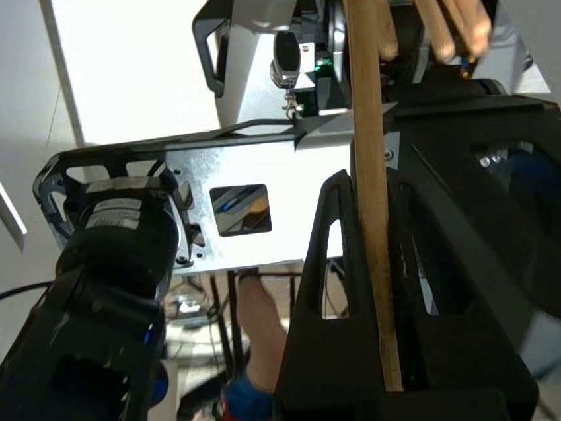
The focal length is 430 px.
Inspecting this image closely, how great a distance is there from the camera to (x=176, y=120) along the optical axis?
107.4 cm

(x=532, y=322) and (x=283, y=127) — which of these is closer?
(x=532, y=322)

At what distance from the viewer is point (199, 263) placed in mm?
448

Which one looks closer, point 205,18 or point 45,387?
point 45,387

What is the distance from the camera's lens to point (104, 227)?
0.35 m

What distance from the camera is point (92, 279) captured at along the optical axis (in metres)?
0.32

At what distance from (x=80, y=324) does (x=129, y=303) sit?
32mm

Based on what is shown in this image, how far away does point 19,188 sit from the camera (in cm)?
67.0

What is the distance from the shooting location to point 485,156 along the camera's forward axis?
1.151ft

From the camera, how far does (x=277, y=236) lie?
437mm

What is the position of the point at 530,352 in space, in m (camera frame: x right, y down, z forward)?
(0.138, 0.079, 0.222)

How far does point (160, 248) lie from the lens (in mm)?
364

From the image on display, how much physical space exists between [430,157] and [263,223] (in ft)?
0.57

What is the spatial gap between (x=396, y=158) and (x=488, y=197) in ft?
0.37

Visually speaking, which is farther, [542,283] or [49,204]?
[49,204]

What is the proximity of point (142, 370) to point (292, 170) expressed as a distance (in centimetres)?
19.9

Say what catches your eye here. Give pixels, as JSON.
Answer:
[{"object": "single light-wood chopstick", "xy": [372, 181]}]

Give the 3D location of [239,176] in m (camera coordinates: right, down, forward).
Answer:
(-0.036, -0.031, 0.399)
